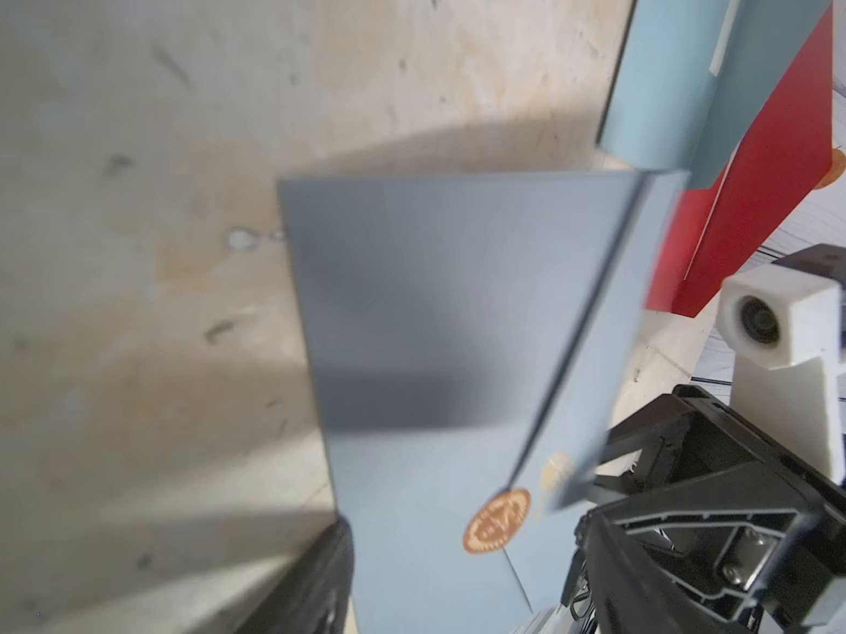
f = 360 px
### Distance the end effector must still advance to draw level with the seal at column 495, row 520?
0.027 m

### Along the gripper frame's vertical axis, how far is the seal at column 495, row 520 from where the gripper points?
0.031 m down

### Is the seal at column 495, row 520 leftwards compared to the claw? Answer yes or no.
No

